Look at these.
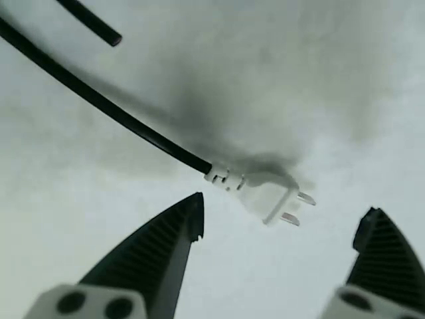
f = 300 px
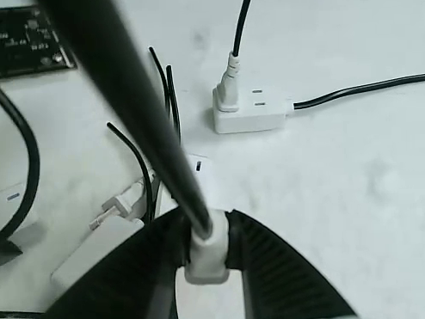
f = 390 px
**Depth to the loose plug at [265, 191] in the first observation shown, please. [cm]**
15.3

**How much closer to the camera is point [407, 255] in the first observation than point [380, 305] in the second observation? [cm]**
12.0

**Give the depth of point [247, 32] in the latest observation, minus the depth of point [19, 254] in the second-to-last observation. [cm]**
17.4

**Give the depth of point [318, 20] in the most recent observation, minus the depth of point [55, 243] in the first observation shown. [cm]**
18.0

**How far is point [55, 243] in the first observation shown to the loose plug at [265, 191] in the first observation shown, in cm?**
11.3

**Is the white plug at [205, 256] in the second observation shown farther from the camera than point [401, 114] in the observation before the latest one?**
No

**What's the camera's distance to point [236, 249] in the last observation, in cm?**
12.1

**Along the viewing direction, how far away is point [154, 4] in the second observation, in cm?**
36.1

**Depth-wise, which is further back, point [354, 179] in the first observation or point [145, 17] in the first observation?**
point [354, 179] in the first observation

